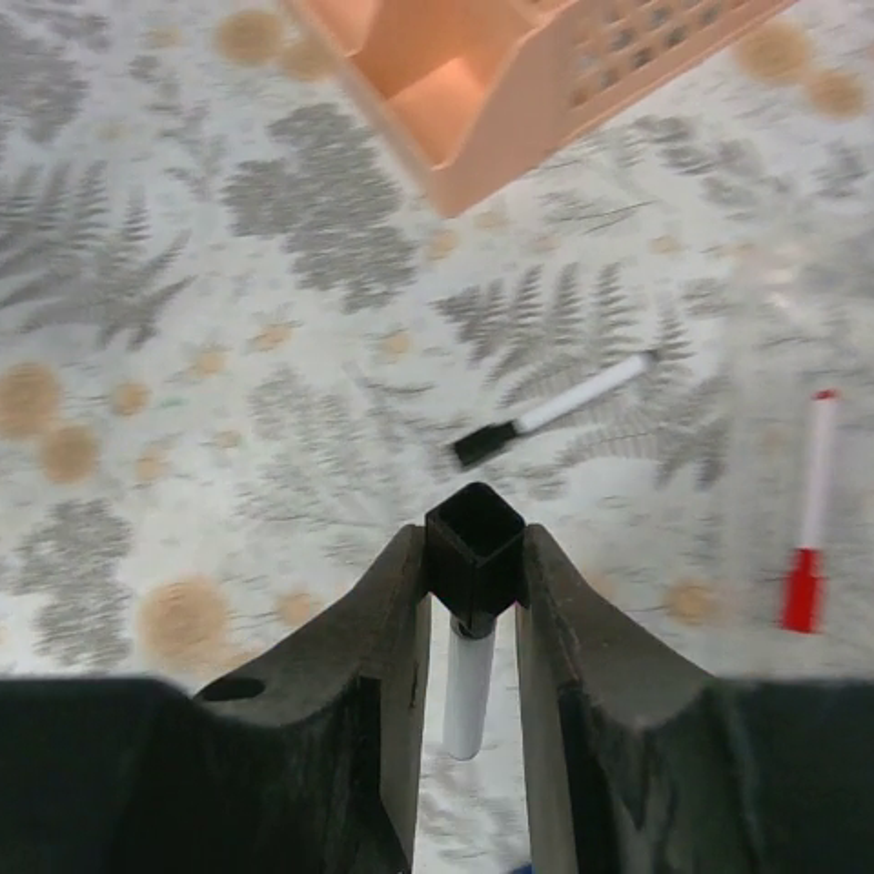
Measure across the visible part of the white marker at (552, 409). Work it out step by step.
Physical size ≈ 10.3 cm
Edges: (458, 456), (657, 357)
Size in the image = √((657 − 458)² + (456 − 357)²) = 222 px
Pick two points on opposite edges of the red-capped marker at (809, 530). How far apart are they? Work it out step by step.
Physical size ≈ 10.5 cm
Edges: (798, 630), (825, 389)
Size in the image = √((825 − 798)² + (630 − 389)²) = 243 px
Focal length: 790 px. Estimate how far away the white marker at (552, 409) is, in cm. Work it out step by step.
Distance from the camera = focal length × physical size ÷ size in the image = 790 × 10.3 ÷ 222 = 36.7 cm
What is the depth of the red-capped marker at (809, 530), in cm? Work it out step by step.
Distance from the camera = focal length × physical size ÷ size in the image = 790 × 10.5 ÷ 243 = 34.1 cm
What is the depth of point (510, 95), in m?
0.345
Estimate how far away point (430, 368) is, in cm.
38.0
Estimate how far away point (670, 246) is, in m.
0.387
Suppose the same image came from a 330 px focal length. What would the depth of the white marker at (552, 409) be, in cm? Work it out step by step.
Distance from the camera = focal length × physical size ÷ size in the image = 330 × 10.3 ÷ 222 = 15.3 cm
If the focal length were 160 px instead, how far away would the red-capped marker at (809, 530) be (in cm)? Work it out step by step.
Distance from the camera = focal length × physical size ÷ size in the image = 160 × 10.5 ÷ 243 = 6.9 cm
